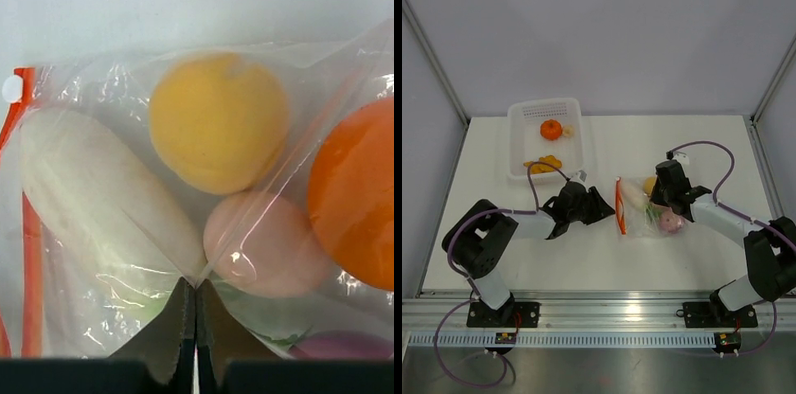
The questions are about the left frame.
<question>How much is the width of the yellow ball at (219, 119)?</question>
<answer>around 6.0 cm</answer>
